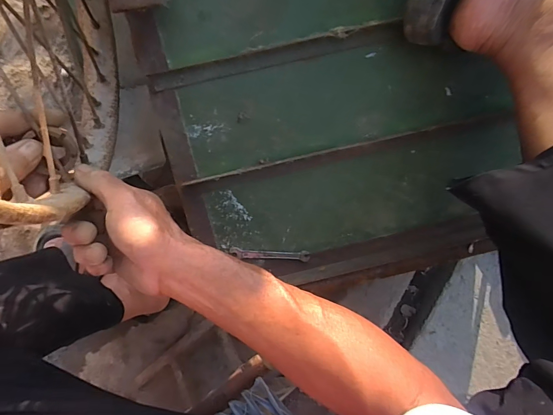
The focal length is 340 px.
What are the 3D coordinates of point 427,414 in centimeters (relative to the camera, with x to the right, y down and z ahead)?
(11.4, 15.6, 25.7)

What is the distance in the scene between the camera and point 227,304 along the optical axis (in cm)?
29.1

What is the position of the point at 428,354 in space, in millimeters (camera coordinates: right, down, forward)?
(365, 353, 820)

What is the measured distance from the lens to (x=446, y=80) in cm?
41.9

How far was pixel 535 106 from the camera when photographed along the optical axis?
0.303 metres

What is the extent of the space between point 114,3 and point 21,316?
36.7 cm

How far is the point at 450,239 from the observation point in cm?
47.3

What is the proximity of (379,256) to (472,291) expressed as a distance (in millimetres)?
525

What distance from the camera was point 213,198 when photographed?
42.1cm

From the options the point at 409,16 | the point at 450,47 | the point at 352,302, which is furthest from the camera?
the point at 352,302

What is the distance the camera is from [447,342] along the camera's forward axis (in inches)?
32.92

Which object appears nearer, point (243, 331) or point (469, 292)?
point (243, 331)

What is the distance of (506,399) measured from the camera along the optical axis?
0.960 feet

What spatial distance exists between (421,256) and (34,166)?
459 millimetres

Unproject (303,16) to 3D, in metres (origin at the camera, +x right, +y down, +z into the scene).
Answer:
(0.029, -0.209, 0.374)

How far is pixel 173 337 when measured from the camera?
2.368 feet

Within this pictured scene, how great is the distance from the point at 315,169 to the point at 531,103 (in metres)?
0.219

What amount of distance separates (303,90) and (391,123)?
4.58 inches

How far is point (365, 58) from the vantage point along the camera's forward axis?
40.0cm

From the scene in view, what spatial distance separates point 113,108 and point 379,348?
0.399 m

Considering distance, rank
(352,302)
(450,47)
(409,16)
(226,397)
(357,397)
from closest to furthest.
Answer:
(357,397) < (409,16) < (450,47) < (226,397) < (352,302)

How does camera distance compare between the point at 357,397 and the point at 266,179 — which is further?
the point at 266,179

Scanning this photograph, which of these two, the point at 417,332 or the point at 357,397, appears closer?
the point at 357,397
